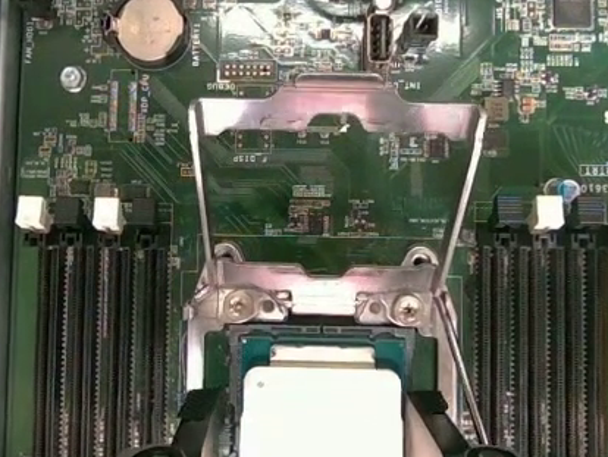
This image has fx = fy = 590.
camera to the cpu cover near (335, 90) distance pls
Maybe 162 mm.
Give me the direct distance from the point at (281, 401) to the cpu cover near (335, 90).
Estimated: 86 mm.
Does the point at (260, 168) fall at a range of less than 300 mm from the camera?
Yes.
